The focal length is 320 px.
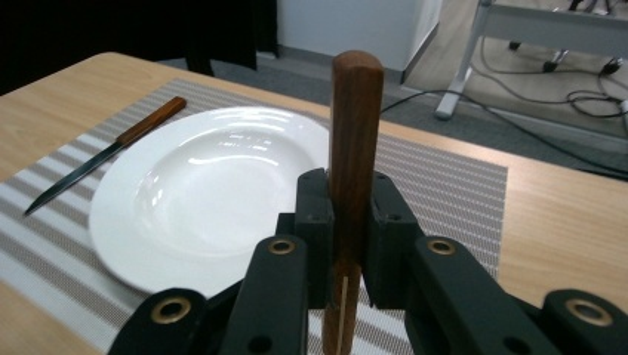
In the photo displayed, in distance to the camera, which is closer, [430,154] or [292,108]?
[430,154]

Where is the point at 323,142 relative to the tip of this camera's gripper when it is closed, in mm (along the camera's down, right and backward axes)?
(-39, 1, -190)

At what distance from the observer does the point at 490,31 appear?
1.46 meters

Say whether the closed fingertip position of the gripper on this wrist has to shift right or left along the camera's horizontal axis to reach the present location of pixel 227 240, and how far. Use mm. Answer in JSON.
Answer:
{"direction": "left", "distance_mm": 77}

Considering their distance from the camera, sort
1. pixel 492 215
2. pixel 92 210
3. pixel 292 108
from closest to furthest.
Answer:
pixel 92 210 → pixel 492 215 → pixel 292 108

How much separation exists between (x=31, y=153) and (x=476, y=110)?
5.328ft

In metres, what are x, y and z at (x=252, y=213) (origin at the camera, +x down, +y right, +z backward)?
(0.031, -0.052, -0.276)

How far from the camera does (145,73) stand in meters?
0.48

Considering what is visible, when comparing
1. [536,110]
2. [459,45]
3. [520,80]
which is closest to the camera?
[536,110]

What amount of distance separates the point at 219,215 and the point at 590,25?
1687 millimetres

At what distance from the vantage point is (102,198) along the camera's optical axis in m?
0.25

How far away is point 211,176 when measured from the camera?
12.09 inches

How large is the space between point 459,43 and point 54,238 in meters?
2.31

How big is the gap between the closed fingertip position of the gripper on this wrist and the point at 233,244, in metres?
0.16

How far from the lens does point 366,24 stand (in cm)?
159.3

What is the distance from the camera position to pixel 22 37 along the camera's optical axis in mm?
971

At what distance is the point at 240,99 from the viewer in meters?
0.42

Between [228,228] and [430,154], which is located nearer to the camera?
[228,228]

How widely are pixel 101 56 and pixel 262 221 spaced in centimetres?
46.3

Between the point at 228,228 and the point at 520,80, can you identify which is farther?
the point at 520,80

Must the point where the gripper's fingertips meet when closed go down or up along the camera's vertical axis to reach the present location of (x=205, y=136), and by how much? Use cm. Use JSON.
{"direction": "up", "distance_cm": 4.7}

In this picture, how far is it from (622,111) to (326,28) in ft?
4.82

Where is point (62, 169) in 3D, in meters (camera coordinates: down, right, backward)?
(-0.008, -0.257, -0.328)

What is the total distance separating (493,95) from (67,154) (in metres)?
1.78

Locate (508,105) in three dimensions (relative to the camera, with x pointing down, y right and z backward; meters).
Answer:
(-0.345, 0.944, -1.546)

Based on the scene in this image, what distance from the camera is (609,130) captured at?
1.39 metres

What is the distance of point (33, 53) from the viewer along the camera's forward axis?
1004 mm
